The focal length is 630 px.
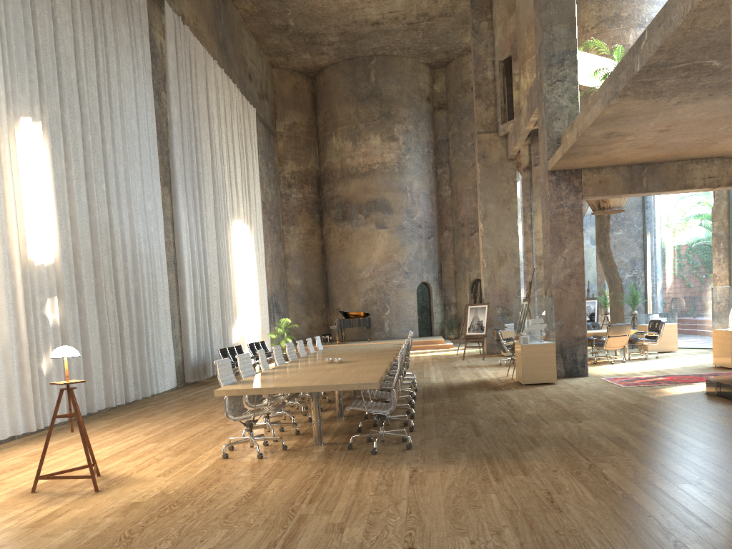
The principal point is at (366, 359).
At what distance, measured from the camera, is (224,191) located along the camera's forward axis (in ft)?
57.7

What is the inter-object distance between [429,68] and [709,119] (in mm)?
19595

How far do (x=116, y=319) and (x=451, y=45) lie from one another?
19069mm

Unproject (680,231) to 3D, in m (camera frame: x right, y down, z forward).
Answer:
(16.65, -6.78, 33.23)

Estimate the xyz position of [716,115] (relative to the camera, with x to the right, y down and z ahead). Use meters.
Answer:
(4.81, -3.35, 8.62)

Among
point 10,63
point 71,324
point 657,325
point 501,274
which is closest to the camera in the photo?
point 10,63

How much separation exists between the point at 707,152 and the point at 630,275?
7.24 meters

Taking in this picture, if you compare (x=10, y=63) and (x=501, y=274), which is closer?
(x=10, y=63)

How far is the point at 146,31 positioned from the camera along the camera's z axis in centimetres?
1304

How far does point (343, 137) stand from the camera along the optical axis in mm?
25371

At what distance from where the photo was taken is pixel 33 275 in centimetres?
875

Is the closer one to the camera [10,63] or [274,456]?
[274,456]

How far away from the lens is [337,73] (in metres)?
25.2

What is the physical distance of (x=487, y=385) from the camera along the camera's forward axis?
11.4 m

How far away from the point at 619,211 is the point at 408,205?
1078 centimetres

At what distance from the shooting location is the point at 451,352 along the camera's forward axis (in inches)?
812

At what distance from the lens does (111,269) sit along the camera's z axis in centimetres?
1097

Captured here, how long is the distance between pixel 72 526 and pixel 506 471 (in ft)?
11.3

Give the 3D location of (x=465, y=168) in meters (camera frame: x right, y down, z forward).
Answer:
(4.07, -7.79, 25.61)

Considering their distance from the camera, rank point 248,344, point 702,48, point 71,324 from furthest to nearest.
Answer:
point 248,344, point 71,324, point 702,48

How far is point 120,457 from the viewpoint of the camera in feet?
22.6

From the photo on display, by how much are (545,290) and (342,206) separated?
1493cm

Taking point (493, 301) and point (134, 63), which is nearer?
point (134, 63)
